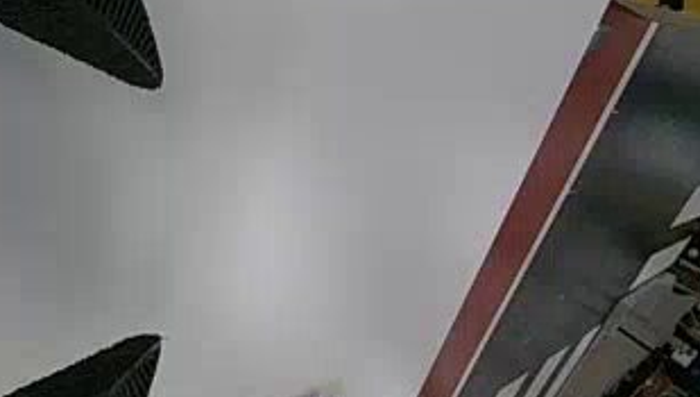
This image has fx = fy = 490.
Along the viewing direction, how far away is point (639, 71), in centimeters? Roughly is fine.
I'd estimate 271 cm.

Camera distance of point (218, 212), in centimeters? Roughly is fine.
Somewhere near 27 cm.

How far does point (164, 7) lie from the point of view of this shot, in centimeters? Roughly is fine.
It's roughly 20 cm from the lens.

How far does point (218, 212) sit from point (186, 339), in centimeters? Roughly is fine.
I get 9 cm.

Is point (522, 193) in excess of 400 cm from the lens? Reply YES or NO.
NO.

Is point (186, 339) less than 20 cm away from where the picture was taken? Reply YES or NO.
NO.

